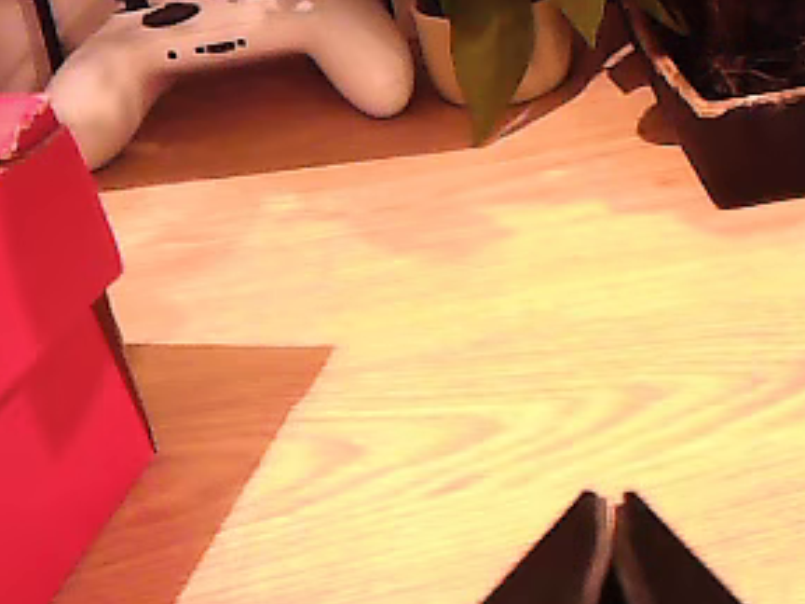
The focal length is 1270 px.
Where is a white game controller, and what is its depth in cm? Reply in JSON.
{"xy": [146, 46], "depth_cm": 54.5}
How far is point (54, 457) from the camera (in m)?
0.31
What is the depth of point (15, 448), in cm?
29.8
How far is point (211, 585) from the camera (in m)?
0.32
